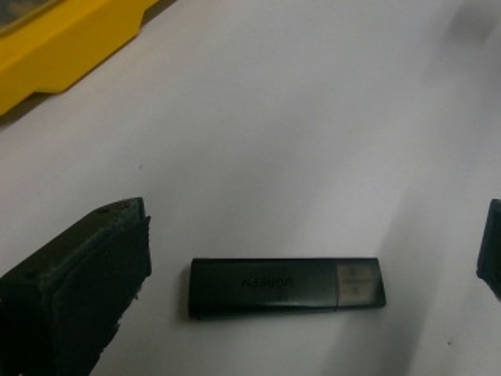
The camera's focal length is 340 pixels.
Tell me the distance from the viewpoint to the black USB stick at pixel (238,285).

Its depth is about 107 millimetres.

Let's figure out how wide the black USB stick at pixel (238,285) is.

Maybe 17 millimetres.

